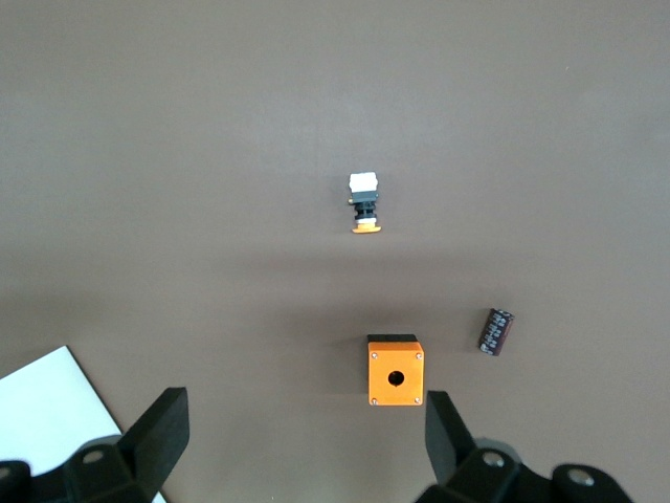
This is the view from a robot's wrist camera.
Distance between point 98,132 and point 326,282 please
Measure in centimeters. Just the number. Answer: 37.8
depth of point 98,132
Measure in centimeters. Just the number. Answer: 55.7
How much distance separates the camera from point 291,200 in centimeters? Just the number. Answer: 56.6
Checking: how far is point 476,20 from my camera right now in centimeters? Just the number. Answer: 52.3
what is distance of point 303,63 to the camera
Measure in centimeters. Just the number. Answer: 53.6
I want to know how far point 166,282 is from the camera. Measure in centimeters. Just the number. Answer: 59.0
How far from the camera would you say point 326,282 is in centimeters? Just the number. Answer: 58.5
